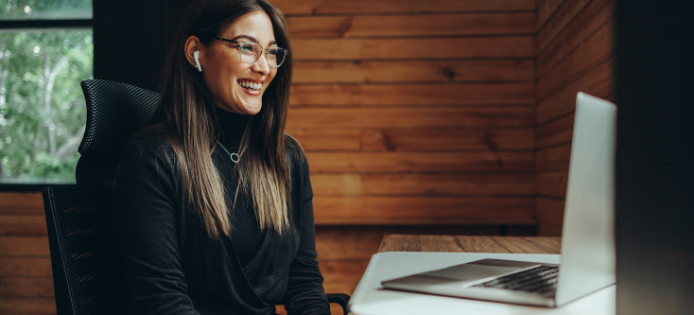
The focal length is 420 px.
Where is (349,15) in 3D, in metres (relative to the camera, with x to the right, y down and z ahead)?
(0.01, -0.77, 2.32)

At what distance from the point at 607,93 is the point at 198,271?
4.64 ft

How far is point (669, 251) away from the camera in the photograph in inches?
15.9

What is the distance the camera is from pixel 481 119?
2.28 meters

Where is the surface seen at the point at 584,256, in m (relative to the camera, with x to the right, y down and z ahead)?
(0.30, 0.13, 0.54)

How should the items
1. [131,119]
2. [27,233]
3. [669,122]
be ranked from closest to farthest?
[669,122], [131,119], [27,233]

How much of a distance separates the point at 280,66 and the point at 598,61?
1150 millimetres

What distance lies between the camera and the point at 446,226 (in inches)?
90.4

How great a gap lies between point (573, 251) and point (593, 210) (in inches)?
3.0

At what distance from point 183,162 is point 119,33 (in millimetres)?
1218

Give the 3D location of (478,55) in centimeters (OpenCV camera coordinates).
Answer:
(71, -55, 228)

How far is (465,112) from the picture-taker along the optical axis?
229 centimetres

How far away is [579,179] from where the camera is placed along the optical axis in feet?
1.65

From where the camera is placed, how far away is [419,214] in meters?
2.31

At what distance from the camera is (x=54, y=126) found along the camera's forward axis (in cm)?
232

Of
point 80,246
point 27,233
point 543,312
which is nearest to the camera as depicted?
point 543,312

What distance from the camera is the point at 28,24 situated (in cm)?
231

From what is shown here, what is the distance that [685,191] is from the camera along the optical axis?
390 mm

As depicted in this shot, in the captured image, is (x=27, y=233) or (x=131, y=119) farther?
(x=27, y=233)

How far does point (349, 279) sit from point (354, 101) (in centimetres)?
98

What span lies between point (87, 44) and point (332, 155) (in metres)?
1.45

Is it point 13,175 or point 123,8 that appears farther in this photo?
point 13,175

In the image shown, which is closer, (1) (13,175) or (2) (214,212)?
(2) (214,212)
